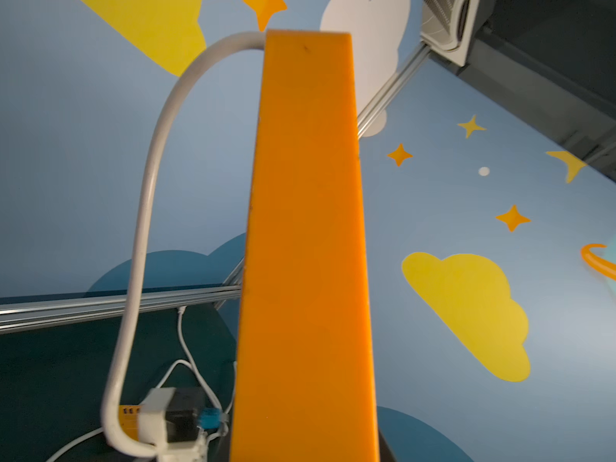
Tell me how far into the scene pixel 452,384 sits, measured from the camera. Roughly is fine. Tell me briefly.
That's 24 inches.
Could you figure out which of pixel 214,335 and pixel 30,46 is farther away? Tell me briefly.
Pixel 214,335 is more distant.
How far apart are pixel 452,384 and pixel 156,358 in real space, point to point? Roughly is fine. Tell me briefly.
Approximately 27 inches.
What is the distance between the camera and pixel 107,14? Roughly is fine. Tell me briefly.
That's 11 inches.
Pixel 107,214 is how far from pixel 107,14? Roughly is fine. Tell me briefly.
Close to 11 inches.
Pixel 156,358 closer than 40 inches to the lens? (yes/no)
Yes
Less than 23 inches from the camera: is that where pixel 24,125 is? (yes/no)
Yes
distance from camera to pixel 107,214? Roughly is fine. Tell me briefly.
17 inches or so.
